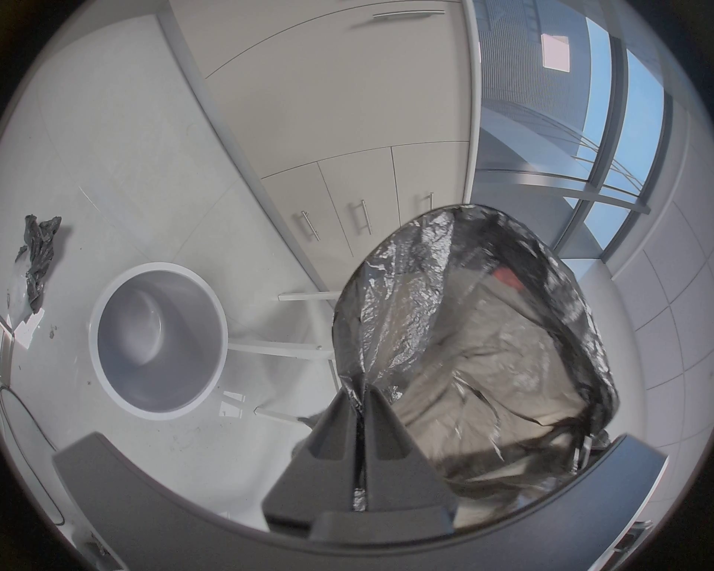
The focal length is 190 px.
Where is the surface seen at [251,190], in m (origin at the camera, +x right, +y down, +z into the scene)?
(-0.419, -0.384, 0.668)

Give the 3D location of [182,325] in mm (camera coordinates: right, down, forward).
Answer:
(-382, 86, 328)

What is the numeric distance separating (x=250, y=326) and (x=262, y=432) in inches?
18.08

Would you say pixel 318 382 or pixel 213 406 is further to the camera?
pixel 318 382

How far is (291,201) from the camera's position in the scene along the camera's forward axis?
645mm

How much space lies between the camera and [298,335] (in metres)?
0.992

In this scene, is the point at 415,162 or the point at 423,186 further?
the point at 423,186

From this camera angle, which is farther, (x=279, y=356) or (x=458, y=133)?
(x=279, y=356)

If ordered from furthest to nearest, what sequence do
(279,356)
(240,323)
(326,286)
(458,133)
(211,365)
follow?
(326,286) > (279,356) > (240,323) > (458,133) > (211,365)

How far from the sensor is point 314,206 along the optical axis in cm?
65.5

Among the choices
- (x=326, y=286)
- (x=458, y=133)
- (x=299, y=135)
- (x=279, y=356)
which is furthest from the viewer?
(x=326, y=286)

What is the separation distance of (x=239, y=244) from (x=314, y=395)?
3.188 ft

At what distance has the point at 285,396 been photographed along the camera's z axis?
822mm

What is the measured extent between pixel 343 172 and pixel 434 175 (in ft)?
0.907

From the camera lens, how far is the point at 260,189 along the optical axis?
2.125ft

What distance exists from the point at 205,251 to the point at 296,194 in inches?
13.96

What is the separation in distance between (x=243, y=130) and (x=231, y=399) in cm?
86.0

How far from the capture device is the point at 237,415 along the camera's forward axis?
0.533 m

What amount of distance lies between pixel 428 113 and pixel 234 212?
2.238 ft

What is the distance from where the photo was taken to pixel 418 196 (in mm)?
579

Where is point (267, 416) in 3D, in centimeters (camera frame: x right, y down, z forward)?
(-33.2, 48.7, 59.8)

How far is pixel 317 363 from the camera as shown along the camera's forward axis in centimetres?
116.9

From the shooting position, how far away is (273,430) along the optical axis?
696mm
